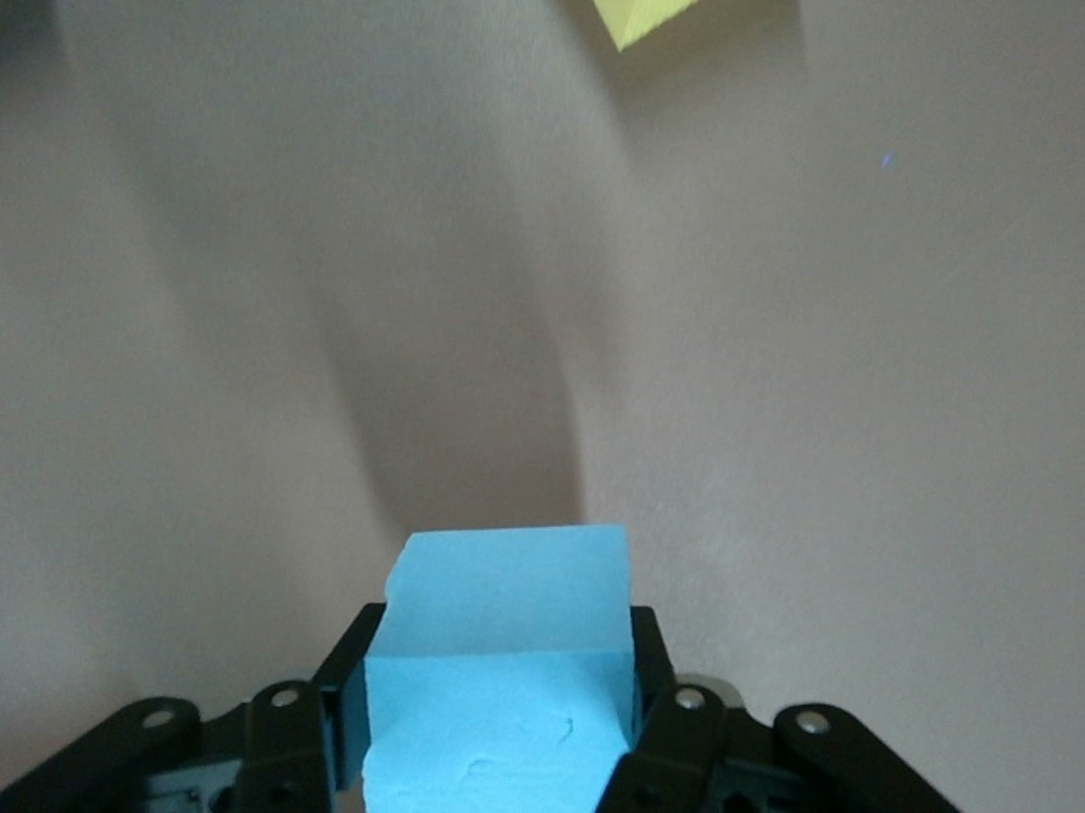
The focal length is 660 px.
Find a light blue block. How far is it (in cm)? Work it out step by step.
Pixel: (499, 661)
Edge pixels: (365, 669), (633, 669)
Size in the image = 633 - 365 = 268 px
True size ≈ 5.3 cm
Depth = focal length * true size / size in the image = 660 * 5.3 / 268 = 13.1 cm
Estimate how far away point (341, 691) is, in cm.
12.3
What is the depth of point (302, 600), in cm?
24.4
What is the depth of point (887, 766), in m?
0.096
